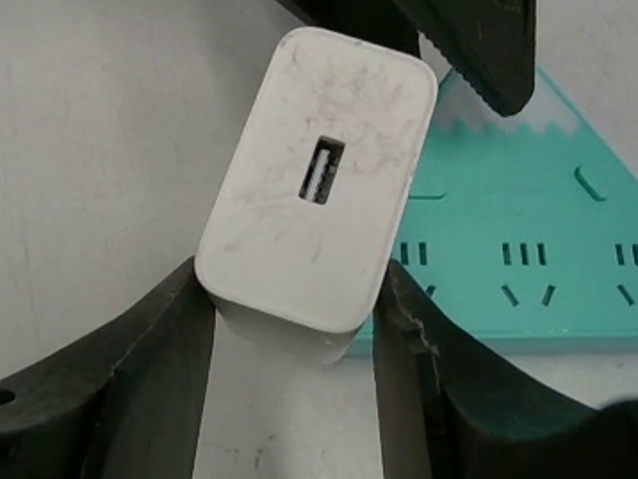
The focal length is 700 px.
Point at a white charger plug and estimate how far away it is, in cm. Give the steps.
Pixel: (293, 257)
Endpoints: (264, 342), (364, 43)
Size in the image = √((364 − 264)² + (342 − 43)²) = 315 px
Real size ≈ 5.8 cm
Depth = focal length × real size / size in the image = 700 × 5.8 / 315 = 12.9 cm
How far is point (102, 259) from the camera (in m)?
0.25
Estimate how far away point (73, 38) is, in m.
0.31
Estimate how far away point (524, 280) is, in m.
0.23
